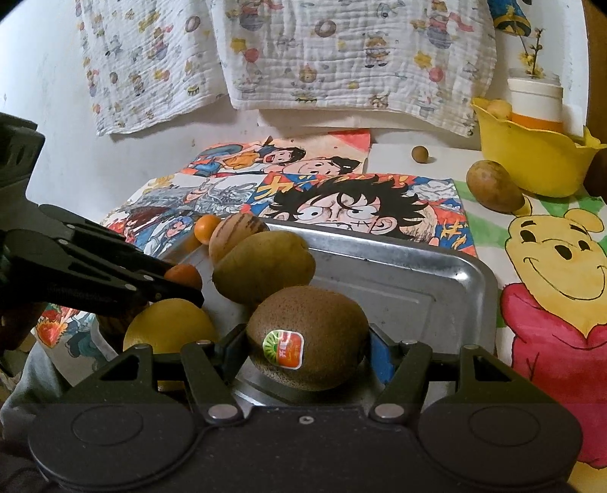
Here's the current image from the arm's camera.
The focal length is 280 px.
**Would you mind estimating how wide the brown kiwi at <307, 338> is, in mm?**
Just about 56 mm.

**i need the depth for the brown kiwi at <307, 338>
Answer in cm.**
About 11.7 cm from the camera.

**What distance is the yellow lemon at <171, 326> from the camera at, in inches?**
Around 5.5 in.

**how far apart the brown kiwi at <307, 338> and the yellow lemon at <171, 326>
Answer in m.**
Approximately 0.079 m.

